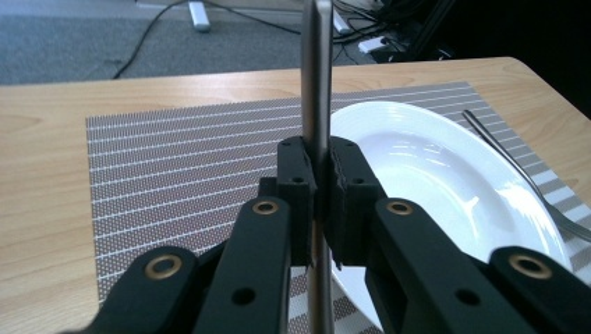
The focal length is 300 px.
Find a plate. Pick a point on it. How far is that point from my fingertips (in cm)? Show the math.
Where the fingertips would meet: pixel (308, 153), depth ≈ 10.8 cm
Plate: pixel (431, 173), depth ≈ 27.4 cm
Ahead = object depth − fingertip depth = 27.4 − 10.8 = 16.6 cm
Right of the fingertips ≈ 11.9 cm
Down from the fingertips ≈ 1.0 cm
Total distance = √(ahead² + right² + down²) = √(16.6² + 11.9² + 1.0²) = 20.4 cm
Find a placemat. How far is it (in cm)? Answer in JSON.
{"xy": [181, 160], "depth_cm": 23.1}
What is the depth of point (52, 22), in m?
1.172
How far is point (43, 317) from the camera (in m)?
0.157
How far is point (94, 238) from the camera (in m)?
0.184
